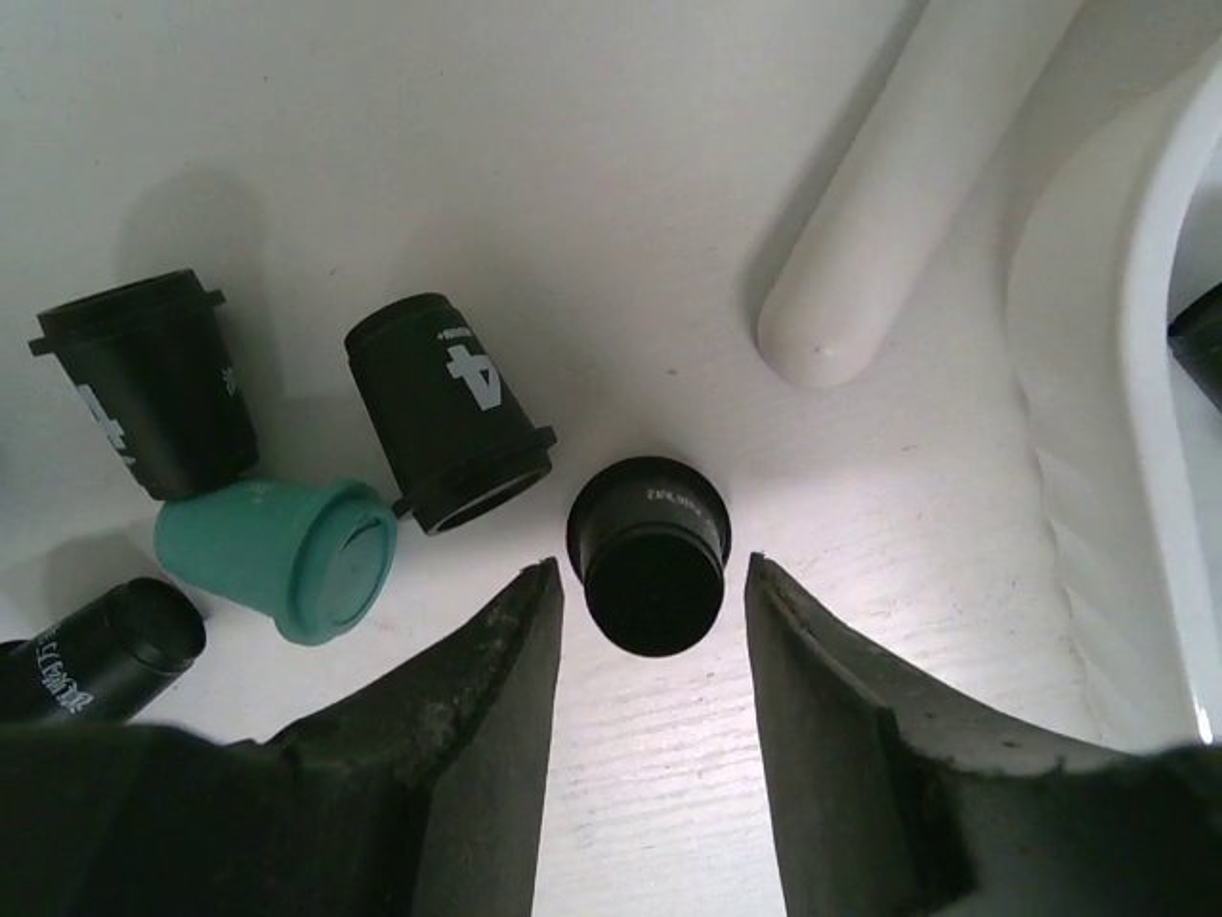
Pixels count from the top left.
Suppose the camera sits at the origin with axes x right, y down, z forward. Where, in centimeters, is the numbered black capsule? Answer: -3.1, -1.0, 14.2
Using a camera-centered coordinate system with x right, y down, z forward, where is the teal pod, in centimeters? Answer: -6.3, 1.8, 14.6
